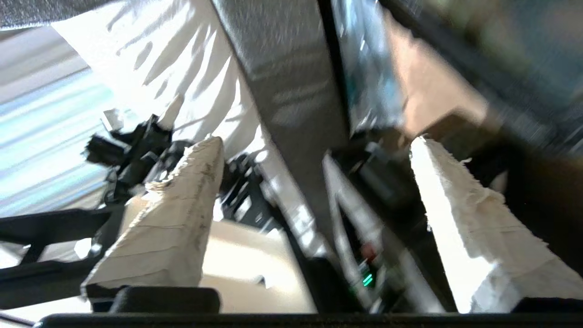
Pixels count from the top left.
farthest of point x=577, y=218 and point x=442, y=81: Point x=442, y=81.
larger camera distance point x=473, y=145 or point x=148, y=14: Point x=148, y=14.
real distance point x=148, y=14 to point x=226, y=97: 22.9 cm.
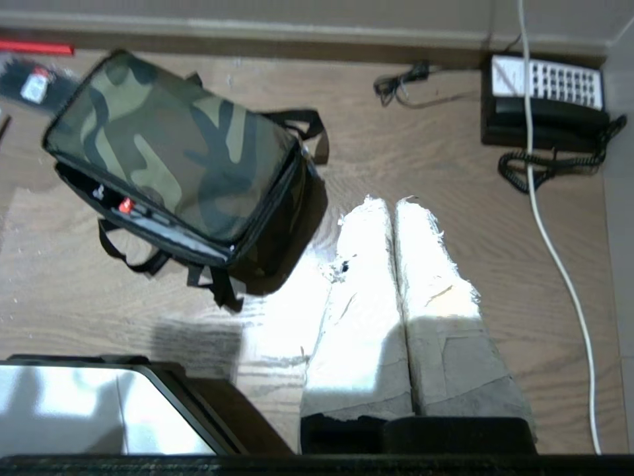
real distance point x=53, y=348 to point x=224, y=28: 61.4 cm.
